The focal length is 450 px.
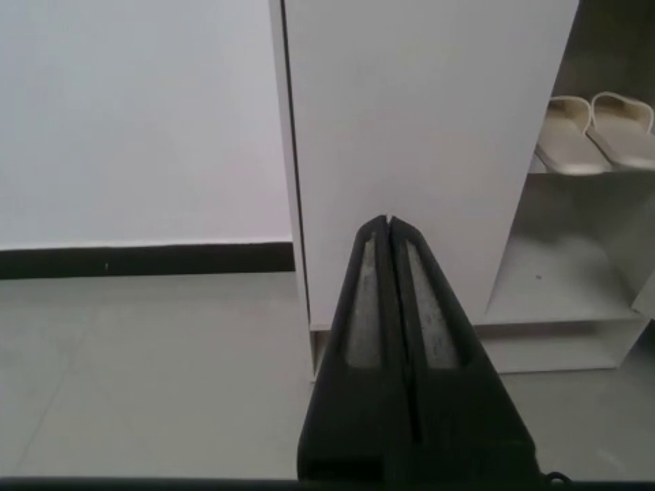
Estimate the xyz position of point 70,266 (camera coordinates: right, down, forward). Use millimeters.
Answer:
(-455, 37, 817)

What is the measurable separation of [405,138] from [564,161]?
0.21 m

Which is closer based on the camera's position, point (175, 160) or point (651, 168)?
point (651, 168)

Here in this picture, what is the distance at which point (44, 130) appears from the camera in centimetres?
66.9

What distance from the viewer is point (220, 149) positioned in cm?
68.6

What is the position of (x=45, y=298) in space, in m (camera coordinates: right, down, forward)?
(-0.492, 0.092, 0.808)

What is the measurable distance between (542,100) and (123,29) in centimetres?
51.0

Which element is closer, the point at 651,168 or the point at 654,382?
the point at 651,168

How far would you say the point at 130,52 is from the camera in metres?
0.60

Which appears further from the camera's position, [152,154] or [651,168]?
[152,154]

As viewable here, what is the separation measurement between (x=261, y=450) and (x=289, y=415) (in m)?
0.06

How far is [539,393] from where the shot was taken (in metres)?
0.65

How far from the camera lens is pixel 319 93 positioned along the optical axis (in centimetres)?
36.7

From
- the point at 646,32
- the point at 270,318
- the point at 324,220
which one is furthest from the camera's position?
the point at 270,318

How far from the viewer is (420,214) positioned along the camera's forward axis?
454 mm

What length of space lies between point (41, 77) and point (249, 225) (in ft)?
1.15

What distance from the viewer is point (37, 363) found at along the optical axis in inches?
28.34

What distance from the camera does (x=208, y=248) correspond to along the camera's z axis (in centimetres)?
79.6

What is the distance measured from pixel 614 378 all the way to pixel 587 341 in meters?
0.07

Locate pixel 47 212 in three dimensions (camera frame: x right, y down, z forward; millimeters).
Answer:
(-459, -55, 760)

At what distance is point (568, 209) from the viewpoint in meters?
0.74

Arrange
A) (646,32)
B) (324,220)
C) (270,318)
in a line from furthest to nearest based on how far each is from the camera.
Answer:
(270,318) > (646,32) > (324,220)

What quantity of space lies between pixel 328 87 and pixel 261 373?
464mm
